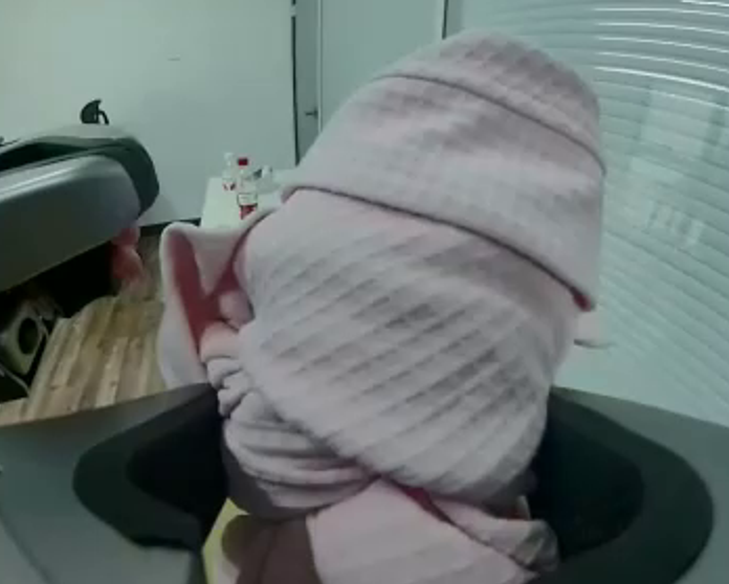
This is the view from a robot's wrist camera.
### Camera distance of the spot at (x=267, y=141)?
About 2.38 meters.

### Camera distance of the spot at (x=143, y=114)?
About 1.93 meters.

### Camera distance of the spot at (x=99, y=371)?
About 1.40 meters.

### Camera distance of the spot at (x=315, y=72)?
About 1.50 meters.

